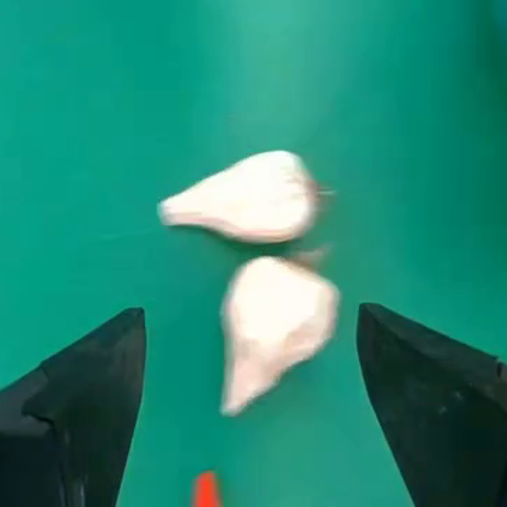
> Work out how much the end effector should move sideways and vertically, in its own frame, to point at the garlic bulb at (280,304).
2.2 centimeters right, 2.9 centimeters down
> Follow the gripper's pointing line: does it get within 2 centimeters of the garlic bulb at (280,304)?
no
